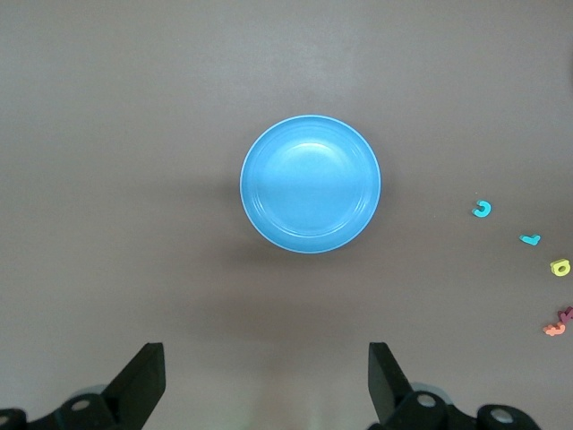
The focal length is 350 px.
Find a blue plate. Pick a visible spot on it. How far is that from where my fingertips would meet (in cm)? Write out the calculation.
Where the fingertips would meet: at (267, 350), depth: about 16.4 cm
Blue plate: at (311, 183), depth: about 50.6 cm
Forward = object depth - fingertip depth = 50.6 - 16.4 = 34.2 cm
Right of the fingertips: about 4.2 cm
Down from the fingertips: about -11.4 cm
Distance = sqrt(forward^2 + right^2 + down^2) = sqrt(34.2^2 + 4.2^2 + (-11.4)^2) = 36.3 cm
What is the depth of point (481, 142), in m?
0.493
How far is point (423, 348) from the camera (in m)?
0.587
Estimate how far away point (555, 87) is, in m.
0.472
